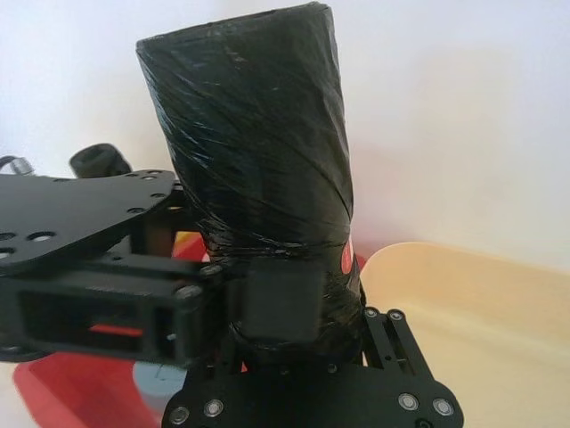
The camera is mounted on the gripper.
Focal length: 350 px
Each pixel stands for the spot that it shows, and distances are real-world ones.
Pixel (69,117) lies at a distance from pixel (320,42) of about 56.3 centimetres.
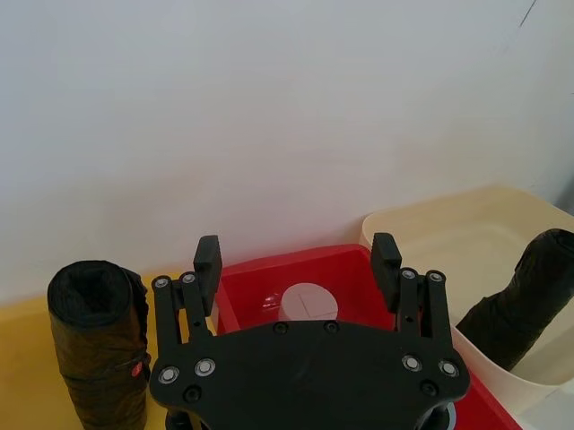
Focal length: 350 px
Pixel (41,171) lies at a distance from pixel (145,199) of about 7.5 centimetres.
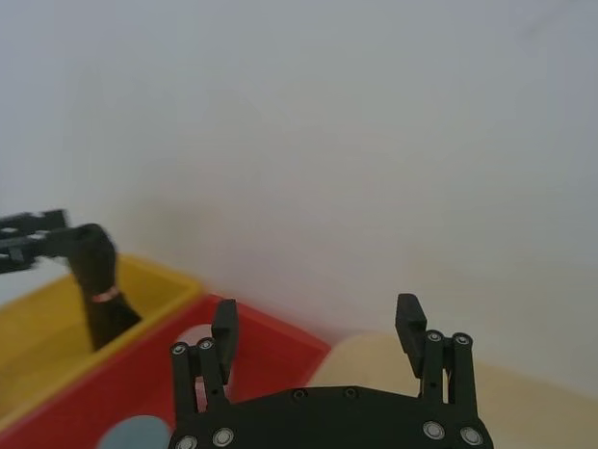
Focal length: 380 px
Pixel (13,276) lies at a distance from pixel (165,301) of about 31.7 centimetres.
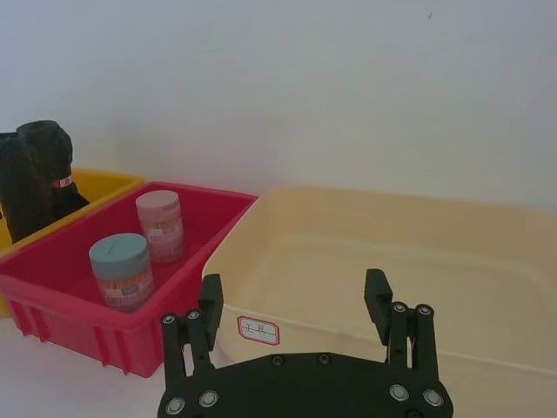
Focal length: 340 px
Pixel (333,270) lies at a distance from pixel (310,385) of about 31.7 centimetres.
